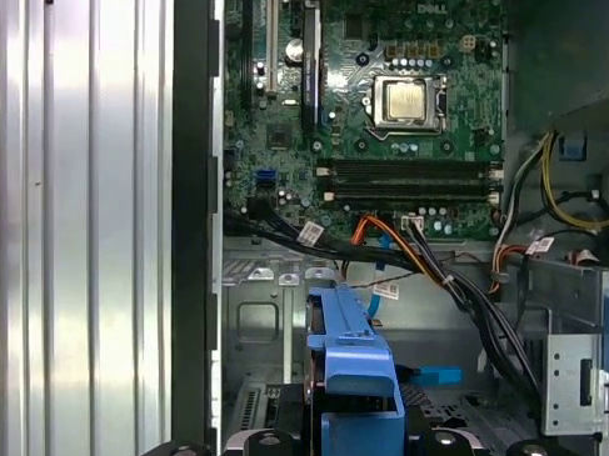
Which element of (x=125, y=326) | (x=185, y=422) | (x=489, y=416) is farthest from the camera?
(x=125, y=326)

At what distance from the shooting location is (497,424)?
0.407 m

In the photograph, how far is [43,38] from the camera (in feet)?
1.453

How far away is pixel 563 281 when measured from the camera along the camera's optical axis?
13.22 inches

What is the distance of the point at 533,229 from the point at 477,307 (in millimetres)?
123

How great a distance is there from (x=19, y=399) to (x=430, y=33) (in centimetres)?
49.2

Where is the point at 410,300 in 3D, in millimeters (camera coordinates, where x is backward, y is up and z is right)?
(-456, -67, 98)

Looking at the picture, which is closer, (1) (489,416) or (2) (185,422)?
(2) (185,422)

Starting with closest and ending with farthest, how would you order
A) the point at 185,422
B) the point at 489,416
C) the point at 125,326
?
the point at 185,422 < the point at 489,416 < the point at 125,326

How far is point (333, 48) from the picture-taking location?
16.89 inches

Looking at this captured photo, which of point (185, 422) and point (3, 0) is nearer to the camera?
point (185, 422)

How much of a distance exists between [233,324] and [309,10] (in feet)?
0.920

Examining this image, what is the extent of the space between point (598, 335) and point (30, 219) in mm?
455

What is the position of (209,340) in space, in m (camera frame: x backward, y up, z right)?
(-0.282, -0.063, -0.053)

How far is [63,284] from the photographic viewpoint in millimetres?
449

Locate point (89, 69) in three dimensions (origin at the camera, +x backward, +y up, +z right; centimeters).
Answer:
(-44.4, 14.3, -19.3)

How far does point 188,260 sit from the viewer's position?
10.76 inches

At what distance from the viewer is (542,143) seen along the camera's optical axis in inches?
16.74

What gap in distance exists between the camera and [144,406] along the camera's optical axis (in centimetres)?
45.2

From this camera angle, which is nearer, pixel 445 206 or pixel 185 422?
pixel 185 422

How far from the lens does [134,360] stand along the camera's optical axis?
45.1cm

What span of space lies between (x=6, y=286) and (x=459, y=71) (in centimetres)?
44.7

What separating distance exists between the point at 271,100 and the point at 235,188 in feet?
0.269
